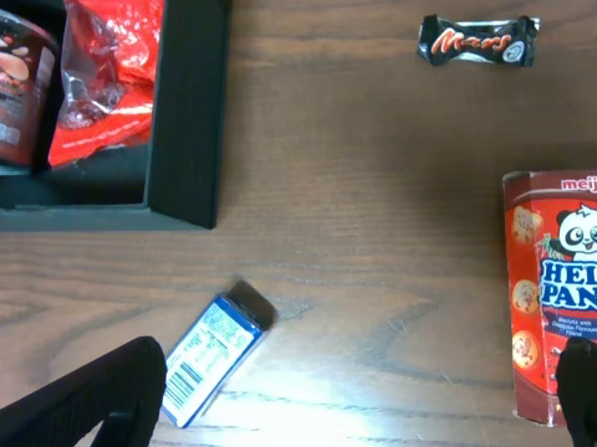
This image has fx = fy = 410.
How far is the Hello Panda box at 569,206 from me, looking through this camera? A rough figure will do.
approx. 23 centimetres
hmm, the Hello Panda box at 569,206... left of my hand or right?
right
